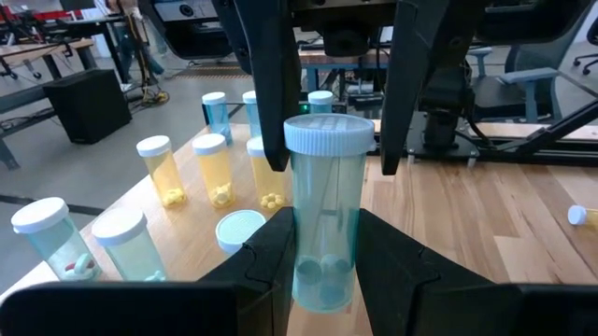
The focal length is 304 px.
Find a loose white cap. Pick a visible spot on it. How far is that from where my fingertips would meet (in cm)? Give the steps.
Where the fingertips would meet: pixel (329, 223), depth ≈ 11.0 cm
Loose white cap: pixel (239, 229), depth ≈ 15.5 cm
Forward = object depth - fingertip depth = 15.5 - 11.0 = 4.5 cm
Right of the fingertips ≈ -4.2 cm
Down from the fingertips ≈ 1.1 cm
Total distance = √(forward² + right² + down²) = √(4.5² + (-4.2)² + 1.1²) = 6.3 cm
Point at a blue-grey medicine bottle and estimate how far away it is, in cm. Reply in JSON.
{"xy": [322, 215], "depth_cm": 9.2}
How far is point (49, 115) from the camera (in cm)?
307.0
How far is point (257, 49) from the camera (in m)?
0.107
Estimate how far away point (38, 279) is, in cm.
21.9
